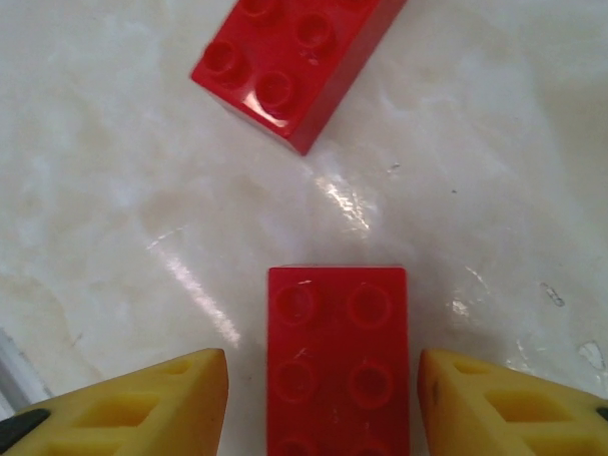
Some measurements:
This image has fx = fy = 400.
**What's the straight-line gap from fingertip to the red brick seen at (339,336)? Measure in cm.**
Roughly 1.3 cm.

